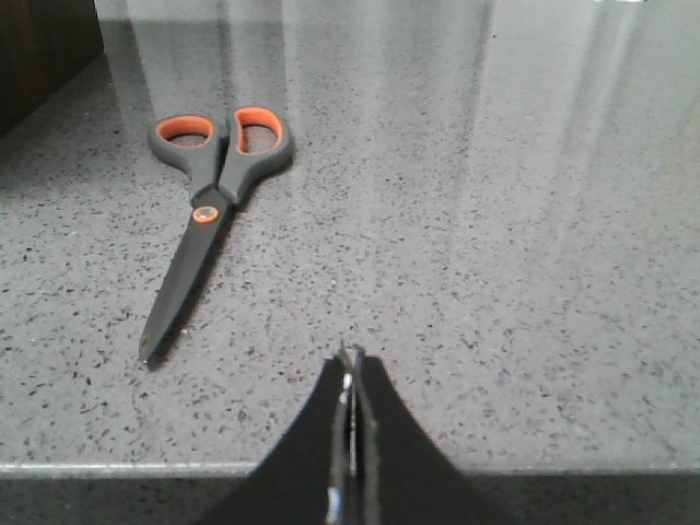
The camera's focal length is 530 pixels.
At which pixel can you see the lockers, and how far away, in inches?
This photo doesn't show any lockers.
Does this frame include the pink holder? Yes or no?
No
